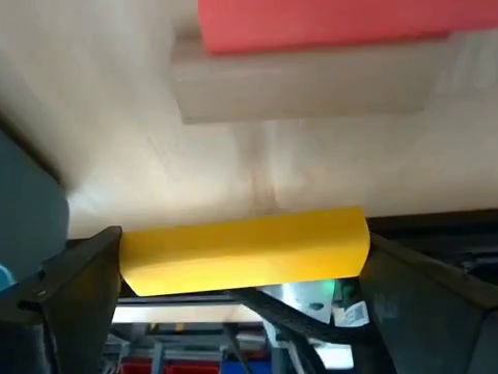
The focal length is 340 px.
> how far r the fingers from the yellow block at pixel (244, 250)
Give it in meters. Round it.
0.01 m.
